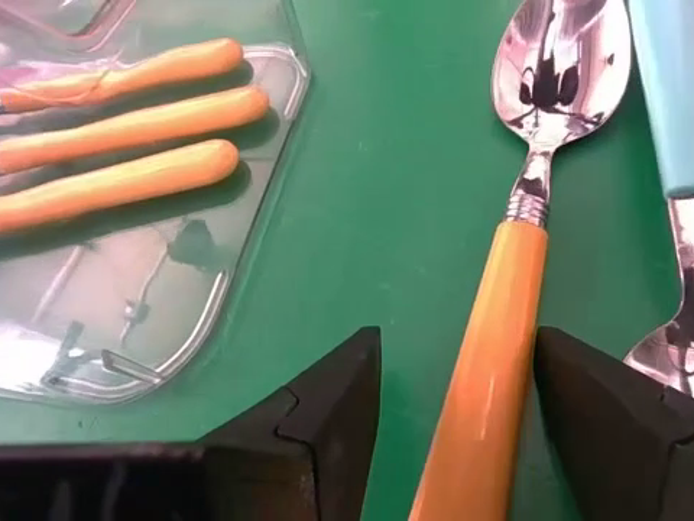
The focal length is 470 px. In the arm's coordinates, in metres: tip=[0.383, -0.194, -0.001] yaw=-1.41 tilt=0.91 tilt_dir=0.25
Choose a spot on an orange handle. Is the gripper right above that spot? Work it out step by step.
Orange handle: at (493, 348)
Where the gripper would land: (461, 346)
Gap right in the image ~ 0.007 m
Gap up in the image ~ -0.005 m
Image right, in the arm's axes = (cos(yaw), sin(yaw)) = (cos(-1.41), sin(-1.41)) = (0.160, -0.987)
Image up, in the arm's axes = (-sin(yaw), cos(yaw)) = (0.987, 0.160)
Move = gap right * image right + gap up * image up = 0.007 * (0.160, -0.987) + (-0.005) * (0.987, 0.160) = (-0.004, -0.008) m
New position = tip + move = (0.383, -0.194) + (-0.004, -0.008) = (0.379, -0.202) m
Distance to move = sqrt((-0.004)**2 + (-0.008)**2) = 0.009 m
Lined up (within 0.02 m)? 0.009 < 0.02, so yes
